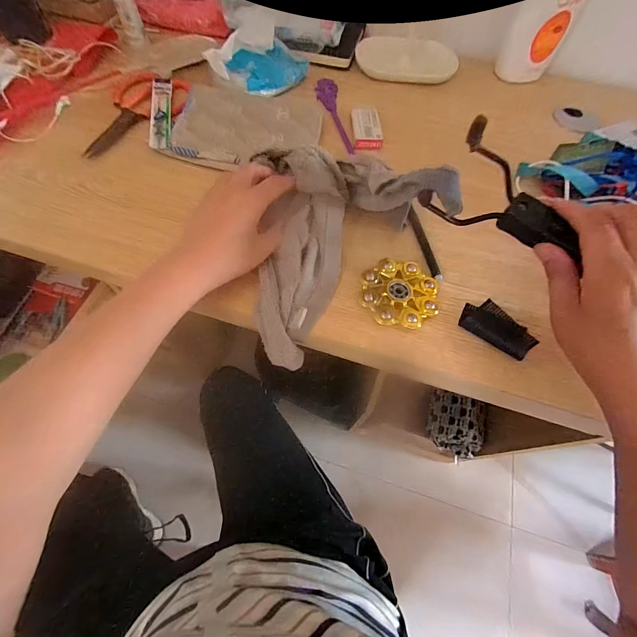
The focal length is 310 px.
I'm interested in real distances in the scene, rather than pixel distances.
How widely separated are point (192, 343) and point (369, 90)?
38.92 inches

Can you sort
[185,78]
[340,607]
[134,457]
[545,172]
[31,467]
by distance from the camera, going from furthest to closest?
[134,457] → [185,78] → [545,172] → [340,607] → [31,467]

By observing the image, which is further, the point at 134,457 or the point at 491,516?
the point at 134,457

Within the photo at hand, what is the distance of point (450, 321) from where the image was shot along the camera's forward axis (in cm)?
31.0

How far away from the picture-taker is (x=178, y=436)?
3.787 ft

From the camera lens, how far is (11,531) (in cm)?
19.7

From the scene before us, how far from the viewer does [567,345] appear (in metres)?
0.23

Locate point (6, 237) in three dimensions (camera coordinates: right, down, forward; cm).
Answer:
(-35.5, -9.2, 35.6)

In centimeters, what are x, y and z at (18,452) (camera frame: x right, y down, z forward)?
(-18.6, 8.3, 19.5)

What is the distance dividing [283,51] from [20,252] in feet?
1.50

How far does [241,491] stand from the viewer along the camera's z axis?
501 mm

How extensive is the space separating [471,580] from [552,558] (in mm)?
212

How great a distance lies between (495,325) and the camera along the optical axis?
0.30 metres

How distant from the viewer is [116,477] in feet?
2.48

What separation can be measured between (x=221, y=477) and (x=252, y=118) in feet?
1.77

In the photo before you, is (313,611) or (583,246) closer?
(583,246)

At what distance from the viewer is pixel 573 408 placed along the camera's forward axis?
260mm

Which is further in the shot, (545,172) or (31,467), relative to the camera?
(545,172)

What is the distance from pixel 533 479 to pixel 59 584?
1.11 meters

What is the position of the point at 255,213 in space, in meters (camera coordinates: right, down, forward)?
(-0.057, -0.095, 0.283)

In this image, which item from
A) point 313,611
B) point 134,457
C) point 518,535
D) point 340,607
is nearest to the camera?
point 313,611

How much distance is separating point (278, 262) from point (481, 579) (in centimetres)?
103.6

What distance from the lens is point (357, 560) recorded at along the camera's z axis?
45.0cm
